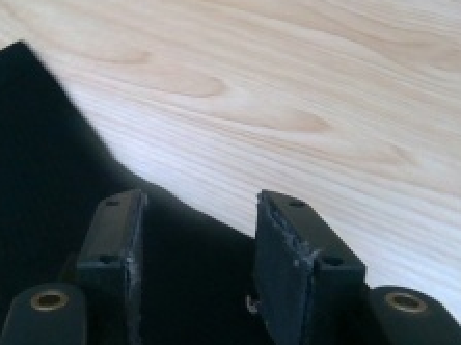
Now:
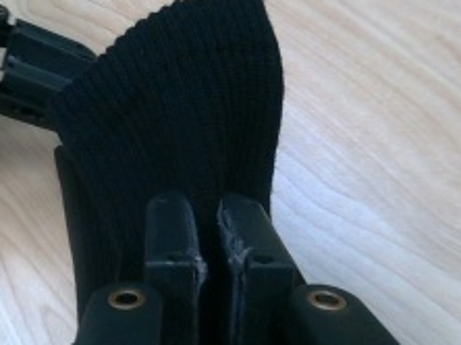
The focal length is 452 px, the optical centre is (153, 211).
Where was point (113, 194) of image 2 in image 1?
moved
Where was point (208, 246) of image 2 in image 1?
moved
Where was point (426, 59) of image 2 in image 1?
out of view
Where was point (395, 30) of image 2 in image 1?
out of view
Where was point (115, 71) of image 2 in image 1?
moved
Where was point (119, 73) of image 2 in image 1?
moved
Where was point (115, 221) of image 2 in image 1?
moved
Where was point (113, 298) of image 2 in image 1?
on the gripper
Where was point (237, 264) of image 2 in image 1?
on the gripper
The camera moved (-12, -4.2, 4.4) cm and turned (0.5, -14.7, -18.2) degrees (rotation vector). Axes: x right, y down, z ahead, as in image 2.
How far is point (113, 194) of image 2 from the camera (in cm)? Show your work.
Match in image 1: it moved, so can't triangulate
Estimated depth: about 11.8 cm
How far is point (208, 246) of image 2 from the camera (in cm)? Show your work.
Match in image 1: it moved, so can't triangulate
Estimated depth: about 10.0 cm
